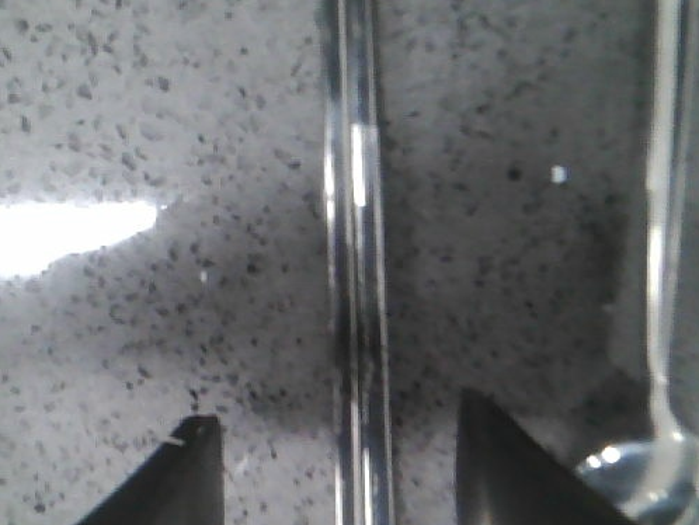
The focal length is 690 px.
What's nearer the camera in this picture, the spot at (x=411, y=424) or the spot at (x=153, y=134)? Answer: spot at (x=153, y=134)
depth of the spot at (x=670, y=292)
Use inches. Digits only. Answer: 5.8
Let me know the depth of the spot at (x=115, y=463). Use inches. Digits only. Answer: 5.6
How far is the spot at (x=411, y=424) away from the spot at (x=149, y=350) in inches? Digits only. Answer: 2.3
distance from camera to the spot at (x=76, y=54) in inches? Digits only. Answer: 4.8
